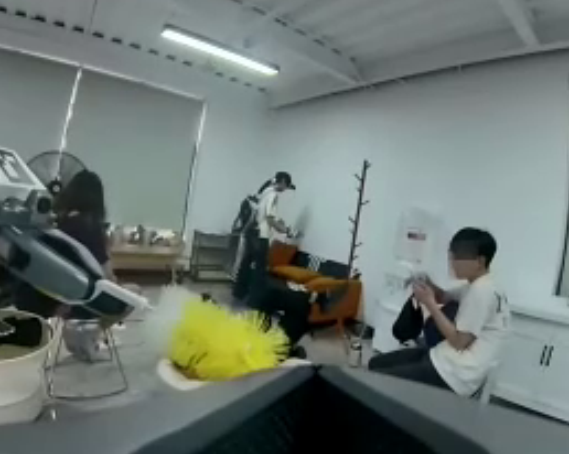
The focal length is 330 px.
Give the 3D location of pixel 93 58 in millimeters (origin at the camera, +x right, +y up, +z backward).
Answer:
(-2468, 2089, -3669)

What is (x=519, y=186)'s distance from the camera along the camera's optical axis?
2256 millimetres

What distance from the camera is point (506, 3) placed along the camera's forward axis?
61.68 inches

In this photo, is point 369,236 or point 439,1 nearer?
point 439,1

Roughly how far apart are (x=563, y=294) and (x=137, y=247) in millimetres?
4426

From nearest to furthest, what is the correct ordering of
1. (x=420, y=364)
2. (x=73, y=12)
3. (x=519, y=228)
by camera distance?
(x=420, y=364) → (x=519, y=228) → (x=73, y=12)

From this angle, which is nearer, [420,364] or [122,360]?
[420,364]

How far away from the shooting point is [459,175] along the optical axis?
2668mm

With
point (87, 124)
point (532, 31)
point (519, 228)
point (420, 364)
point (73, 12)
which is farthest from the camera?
point (87, 124)

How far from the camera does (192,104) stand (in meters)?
4.577

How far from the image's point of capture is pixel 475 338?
4.514ft

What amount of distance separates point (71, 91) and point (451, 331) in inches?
185.52

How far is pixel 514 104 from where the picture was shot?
2267 millimetres

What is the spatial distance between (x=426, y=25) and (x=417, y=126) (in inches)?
39.01

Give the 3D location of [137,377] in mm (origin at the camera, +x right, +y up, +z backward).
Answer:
(-983, -1005, -2063)

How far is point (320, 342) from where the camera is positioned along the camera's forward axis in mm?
3021

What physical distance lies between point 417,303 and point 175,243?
369.8cm

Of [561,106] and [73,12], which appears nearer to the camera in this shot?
[561,106]

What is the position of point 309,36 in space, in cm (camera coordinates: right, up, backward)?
(22.1, 186.9, -294.7)

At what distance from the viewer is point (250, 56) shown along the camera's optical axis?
2.972 meters

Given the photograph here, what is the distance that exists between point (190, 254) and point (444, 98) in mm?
3836

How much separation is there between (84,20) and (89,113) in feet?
3.813

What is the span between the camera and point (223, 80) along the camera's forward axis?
4668 mm
